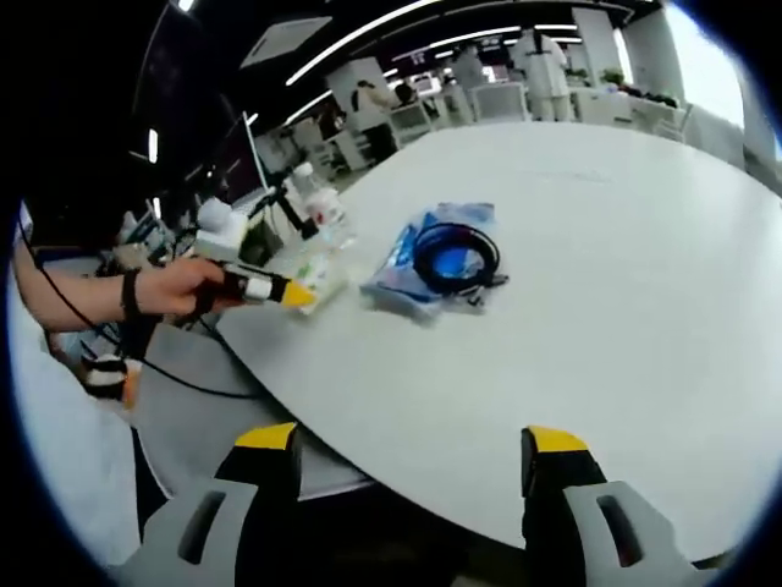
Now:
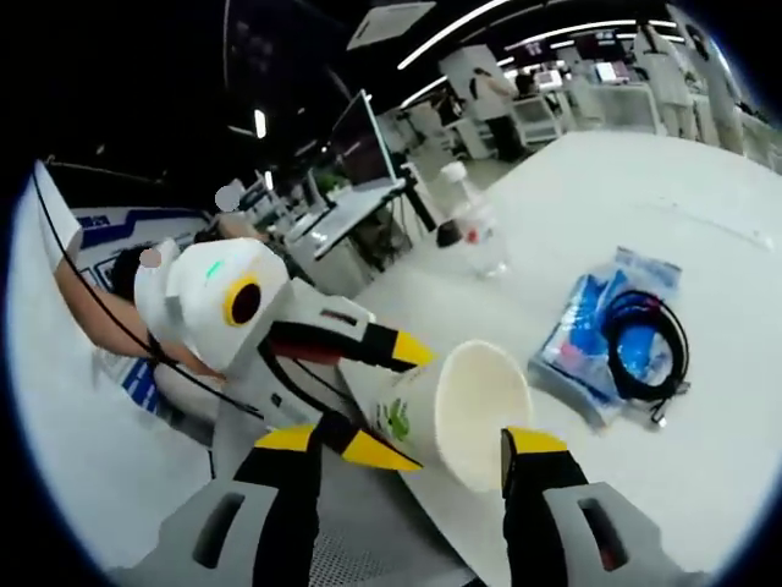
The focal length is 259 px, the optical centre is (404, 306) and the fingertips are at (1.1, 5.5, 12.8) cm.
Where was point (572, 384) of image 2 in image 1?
[396, 295]
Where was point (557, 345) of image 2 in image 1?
[383, 272]
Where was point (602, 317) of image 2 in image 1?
[413, 245]
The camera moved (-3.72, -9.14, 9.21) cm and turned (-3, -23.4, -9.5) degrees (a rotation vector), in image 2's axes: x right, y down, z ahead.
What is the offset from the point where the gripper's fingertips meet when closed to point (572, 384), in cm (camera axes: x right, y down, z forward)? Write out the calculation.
Match in image 1: (396, 295)
Lens distortion: too large to triangulate
Estimated depth ~ 18.7 cm
Right of the camera ~ 14.8 cm
Down from the camera ~ 6.9 cm
From the fingertips = (right, down, depth) - fingertips = (14.8, 6.9, 18.7) - (1.1, 5.5, 12.8) = (13.7, 1.4, 5.9) cm
Is that point where the fingertips would close? no
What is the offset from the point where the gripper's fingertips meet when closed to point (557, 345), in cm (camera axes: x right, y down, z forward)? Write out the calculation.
Match in image 1: (383, 272)
Lens distortion: too large to triangulate
Estimated depth ~ 22.4 cm
Right of the camera ~ 15.2 cm
Down from the camera ~ 3.9 cm
From the fingertips = (right, down, depth) - fingertips = (15.2, 3.9, 22.4) - (1.1, 5.5, 12.8) = (14.1, -1.6, 9.6) cm
Is that point where the fingertips would close? no
